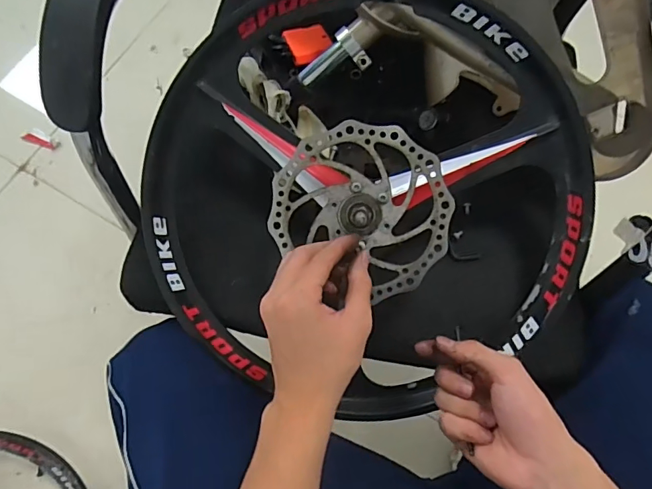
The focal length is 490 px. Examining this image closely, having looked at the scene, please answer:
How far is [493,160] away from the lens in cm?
45.2

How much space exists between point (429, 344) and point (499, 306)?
0.399 feet

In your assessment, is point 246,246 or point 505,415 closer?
point 505,415

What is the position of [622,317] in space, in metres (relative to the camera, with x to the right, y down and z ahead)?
(0.309, 0.076, 0.507)

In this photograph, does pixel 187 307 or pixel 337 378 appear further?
pixel 187 307

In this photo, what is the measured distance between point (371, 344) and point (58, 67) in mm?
368

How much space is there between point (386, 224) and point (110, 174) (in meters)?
0.267

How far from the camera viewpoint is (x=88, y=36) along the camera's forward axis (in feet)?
1.209

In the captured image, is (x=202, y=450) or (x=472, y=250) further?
(x=472, y=250)

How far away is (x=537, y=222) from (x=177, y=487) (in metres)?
0.429

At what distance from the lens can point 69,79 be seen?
0.373m

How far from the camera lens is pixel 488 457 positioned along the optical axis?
0.371m

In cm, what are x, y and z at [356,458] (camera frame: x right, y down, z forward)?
(3.0, 20.8, 47.4)

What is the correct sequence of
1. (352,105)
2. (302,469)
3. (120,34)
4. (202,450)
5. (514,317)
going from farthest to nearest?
(120,34) > (352,105) > (514,317) > (202,450) > (302,469)

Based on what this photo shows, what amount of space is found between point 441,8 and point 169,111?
0.263m

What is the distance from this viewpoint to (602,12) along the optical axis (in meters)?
0.440

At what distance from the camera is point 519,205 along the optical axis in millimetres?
522

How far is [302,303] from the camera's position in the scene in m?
0.335

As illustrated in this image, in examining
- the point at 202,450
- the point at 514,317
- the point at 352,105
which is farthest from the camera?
the point at 352,105

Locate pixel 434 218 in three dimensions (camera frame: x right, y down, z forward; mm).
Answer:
(92, -22, 410)

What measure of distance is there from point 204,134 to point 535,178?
0.344m

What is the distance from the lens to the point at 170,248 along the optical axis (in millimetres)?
483

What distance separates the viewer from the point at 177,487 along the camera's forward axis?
0.405m
